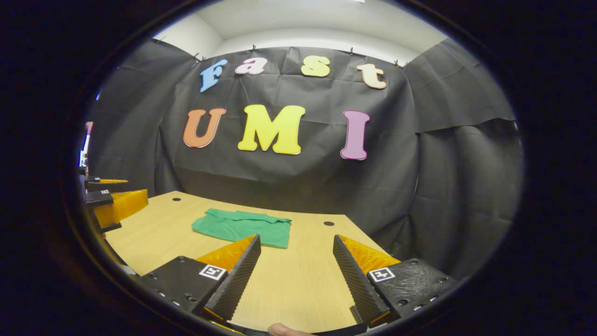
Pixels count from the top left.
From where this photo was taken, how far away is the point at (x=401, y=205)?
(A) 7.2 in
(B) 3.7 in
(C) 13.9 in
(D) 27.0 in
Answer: (D)
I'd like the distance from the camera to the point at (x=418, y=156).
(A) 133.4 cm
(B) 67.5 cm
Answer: (B)
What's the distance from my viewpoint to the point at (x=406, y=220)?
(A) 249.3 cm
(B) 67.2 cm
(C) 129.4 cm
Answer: (B)
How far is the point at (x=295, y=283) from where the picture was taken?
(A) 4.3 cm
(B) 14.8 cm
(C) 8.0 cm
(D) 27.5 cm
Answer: (D)
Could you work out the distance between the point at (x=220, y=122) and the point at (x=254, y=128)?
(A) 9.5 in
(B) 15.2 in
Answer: (A)
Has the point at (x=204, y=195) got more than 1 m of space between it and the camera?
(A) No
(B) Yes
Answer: (A)
